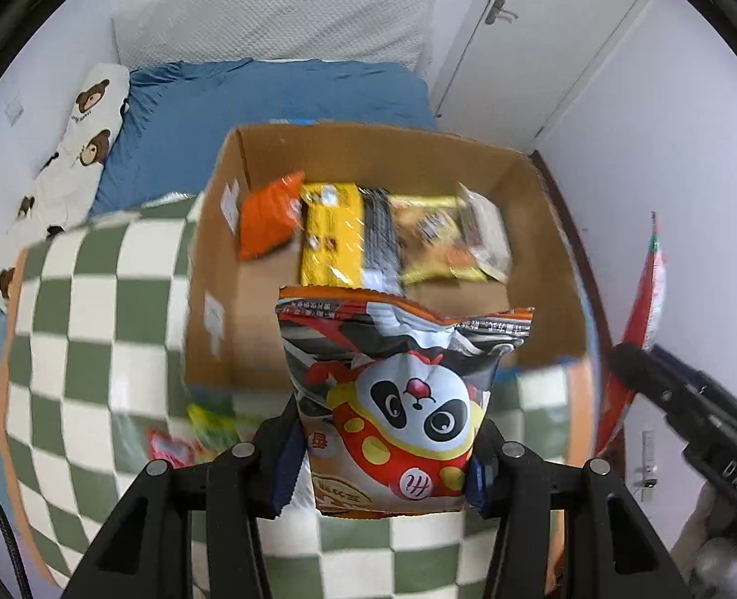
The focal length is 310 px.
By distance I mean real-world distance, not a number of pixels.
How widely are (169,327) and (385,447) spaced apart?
0.28 m

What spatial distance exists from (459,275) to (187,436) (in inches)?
12.57

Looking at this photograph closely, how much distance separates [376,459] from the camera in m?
0.08

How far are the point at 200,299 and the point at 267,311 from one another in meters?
0.09

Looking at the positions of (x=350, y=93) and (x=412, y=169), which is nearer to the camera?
(x=412, y=169)

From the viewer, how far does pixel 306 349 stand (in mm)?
84

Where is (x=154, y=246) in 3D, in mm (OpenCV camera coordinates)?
(-242, -61, 280)

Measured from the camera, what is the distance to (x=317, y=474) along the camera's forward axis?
0.09m

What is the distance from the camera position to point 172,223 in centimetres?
29.7

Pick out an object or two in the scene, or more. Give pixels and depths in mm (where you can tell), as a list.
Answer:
- orange bag (269, 219): 279 mm
- panda snack bag (398, 406): 78 mm
- bear pillow (80, 142)
- open cardboard box (214, 291): 245 mm
- blue sheet (274, 92): 919 mm
- yellow pack (331, 236): 298 mm

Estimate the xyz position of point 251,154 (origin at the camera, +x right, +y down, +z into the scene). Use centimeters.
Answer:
(-12.4, -15.4, 28.2)

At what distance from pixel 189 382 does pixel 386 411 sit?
6.48 inches

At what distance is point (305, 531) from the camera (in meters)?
0.24

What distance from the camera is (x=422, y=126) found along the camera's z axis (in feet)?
3.21

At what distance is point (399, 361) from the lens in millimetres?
79

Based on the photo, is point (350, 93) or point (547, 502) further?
point (350, 93)

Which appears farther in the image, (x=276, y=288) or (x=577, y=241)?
(x=577, y=241)

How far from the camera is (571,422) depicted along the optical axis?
1.003 ft
